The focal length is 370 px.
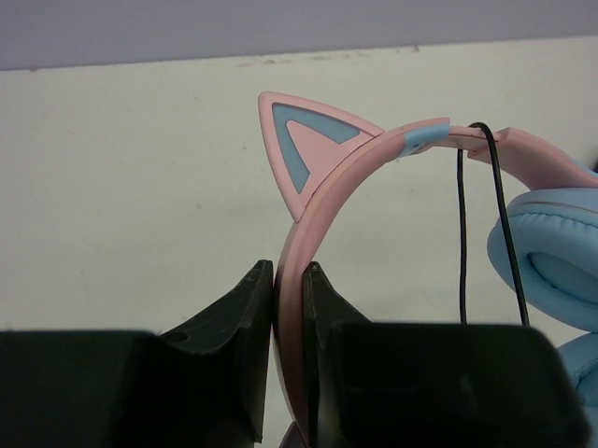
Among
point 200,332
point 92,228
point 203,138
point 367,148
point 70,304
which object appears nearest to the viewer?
point 200,332

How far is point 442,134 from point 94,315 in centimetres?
37.6

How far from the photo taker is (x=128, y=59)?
1.678 feet

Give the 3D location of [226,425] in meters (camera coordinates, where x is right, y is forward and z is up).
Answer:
(-0.014, 0.069, -0.037)

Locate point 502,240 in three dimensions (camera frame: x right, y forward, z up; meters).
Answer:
(0.104, 0.188, -0.006)

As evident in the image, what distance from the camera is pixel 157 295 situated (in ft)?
1.27

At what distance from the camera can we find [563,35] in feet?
1.97

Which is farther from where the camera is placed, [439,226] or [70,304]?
[439,226]

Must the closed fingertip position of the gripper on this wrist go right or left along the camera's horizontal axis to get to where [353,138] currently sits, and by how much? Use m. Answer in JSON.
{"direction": "right", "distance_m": 0.027}

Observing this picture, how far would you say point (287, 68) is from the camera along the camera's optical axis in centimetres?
53.3

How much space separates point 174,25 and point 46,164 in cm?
24.2

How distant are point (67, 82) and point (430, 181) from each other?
508 mm

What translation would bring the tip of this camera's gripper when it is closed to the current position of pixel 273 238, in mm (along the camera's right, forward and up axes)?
(-27, 275, 5)

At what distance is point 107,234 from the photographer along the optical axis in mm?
412

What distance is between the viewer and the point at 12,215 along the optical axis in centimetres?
41.3

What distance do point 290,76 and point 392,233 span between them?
27.5cm

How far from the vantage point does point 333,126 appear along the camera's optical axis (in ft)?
0.48

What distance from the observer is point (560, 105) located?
0.54 meters

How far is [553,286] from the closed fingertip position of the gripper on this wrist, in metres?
0.14

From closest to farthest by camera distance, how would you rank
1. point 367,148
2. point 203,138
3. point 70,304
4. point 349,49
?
point 367,148
point 70,304
point 203,138
point 349,49

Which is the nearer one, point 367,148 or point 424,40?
point 367,148

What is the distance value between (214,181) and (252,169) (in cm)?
5.0

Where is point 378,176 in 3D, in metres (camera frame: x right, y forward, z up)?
(0.099, 0.467, 0.066)

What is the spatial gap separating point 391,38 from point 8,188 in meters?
0.56

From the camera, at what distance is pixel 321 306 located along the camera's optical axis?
94 millimetres

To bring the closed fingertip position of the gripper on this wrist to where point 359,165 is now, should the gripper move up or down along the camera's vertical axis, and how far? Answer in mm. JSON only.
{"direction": "up", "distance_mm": 41}

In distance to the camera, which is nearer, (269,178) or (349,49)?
(269,178)
